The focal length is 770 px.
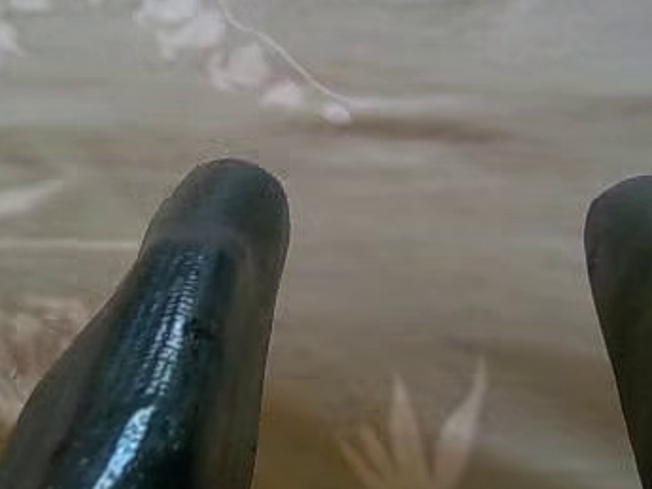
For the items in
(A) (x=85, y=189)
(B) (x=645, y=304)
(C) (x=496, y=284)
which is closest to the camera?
(B) (x=645, y=304)

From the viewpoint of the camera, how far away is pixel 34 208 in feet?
0.941

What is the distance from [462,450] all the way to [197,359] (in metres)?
0.204

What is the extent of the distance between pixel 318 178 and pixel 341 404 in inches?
3.15

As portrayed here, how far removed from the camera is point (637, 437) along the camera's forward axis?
0.090m

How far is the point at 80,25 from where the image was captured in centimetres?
31.9

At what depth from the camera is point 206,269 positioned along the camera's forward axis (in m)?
0.071

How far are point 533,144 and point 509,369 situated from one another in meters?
0.082

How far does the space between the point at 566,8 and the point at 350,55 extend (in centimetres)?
9.0

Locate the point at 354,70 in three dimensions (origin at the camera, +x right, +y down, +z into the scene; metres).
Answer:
(0.011, -0.069, 0.294)

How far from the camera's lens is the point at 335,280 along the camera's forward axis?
0.861ft

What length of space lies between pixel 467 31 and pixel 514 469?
165mm

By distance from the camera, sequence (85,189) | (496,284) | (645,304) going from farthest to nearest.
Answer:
(85,189), (496,284), (645,304)

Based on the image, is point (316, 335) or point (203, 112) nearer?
point (316, 335)

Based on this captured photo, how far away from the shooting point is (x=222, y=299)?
6.9 cm

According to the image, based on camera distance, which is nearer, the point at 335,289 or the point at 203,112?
the point at 335,289

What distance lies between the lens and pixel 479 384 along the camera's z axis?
0.249 meters

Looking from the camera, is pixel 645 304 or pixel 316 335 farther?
pixel 316 335

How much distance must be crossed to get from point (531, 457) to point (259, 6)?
204mm

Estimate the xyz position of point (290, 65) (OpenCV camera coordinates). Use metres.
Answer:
(-0.015, -0.072, 0.299)

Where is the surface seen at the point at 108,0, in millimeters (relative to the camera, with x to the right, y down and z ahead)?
(-94, -105, 324)

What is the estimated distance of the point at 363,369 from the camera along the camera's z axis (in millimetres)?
255

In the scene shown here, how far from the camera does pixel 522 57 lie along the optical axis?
0.939ft
